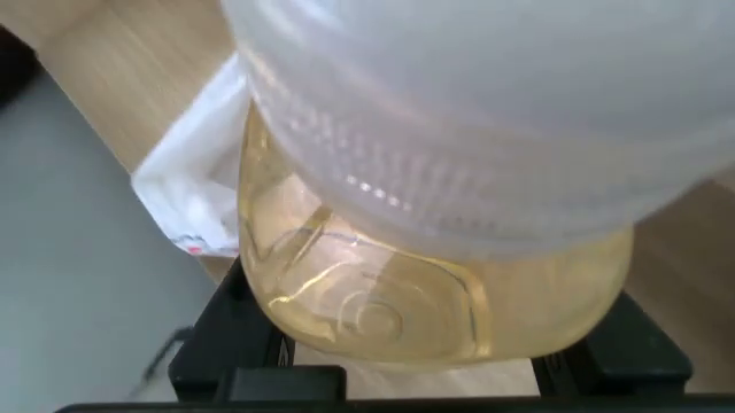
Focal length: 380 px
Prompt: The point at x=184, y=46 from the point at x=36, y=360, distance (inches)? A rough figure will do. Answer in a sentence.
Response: Taking depth into account, the point at x=184, y=46 and the point at x=36, y=360 are 41 inches apart.

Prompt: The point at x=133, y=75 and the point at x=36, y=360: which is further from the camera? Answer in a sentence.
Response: Between the point at x=133, y=75 and the point at x=36, y=360, the more distant from the lens is the point at x=36, y=360.

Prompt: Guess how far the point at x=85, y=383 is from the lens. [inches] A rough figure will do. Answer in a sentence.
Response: The depth of the point at x=85, y=383 is 39 inches.

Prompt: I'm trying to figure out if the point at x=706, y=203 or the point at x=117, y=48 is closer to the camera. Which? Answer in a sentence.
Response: In the depth comparison of the point at x=706, y=203 and the point at x=117, y=48, the closer one is the point at x=706, y=203.

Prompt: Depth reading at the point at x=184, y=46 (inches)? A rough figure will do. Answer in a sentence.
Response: The camera sees the point at x=184, y=46 at a depth of 22 inches.

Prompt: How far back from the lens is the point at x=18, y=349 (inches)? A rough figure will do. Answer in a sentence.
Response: As far as I can tell, the point at x=18, y=349 is 41 inches from the camera.

